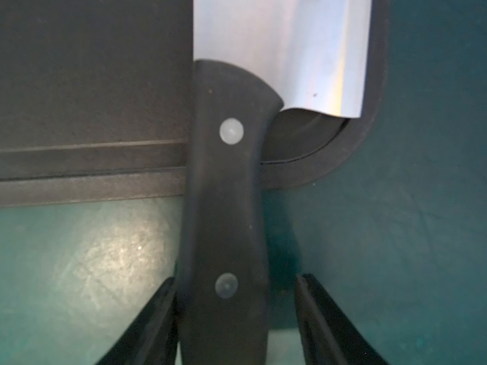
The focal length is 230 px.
> What lateral correction lines the TCP up with the board @ (51, 78) in inches?
2.8 in left
> Relative to the gripper, where exactly is the black handle @ (226, 200): left/right, above/below, ahead/behind in inches?
0.3 in left; 1.8 in up; 0.0 in forward
> how much further forward from the fingertips to the board @ (51, 78)
Measure in inches.
1.1 in
> Up or down from the gripper's aim in the wrist cam: how far to the board @ (51, 78) in inches?
3.1 in up
